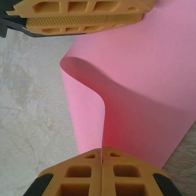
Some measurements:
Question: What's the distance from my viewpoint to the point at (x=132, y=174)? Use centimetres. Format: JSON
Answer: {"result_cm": 7.3}

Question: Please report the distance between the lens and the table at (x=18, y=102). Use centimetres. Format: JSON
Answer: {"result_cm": 18.6}

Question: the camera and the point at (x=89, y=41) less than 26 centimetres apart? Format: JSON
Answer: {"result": true}

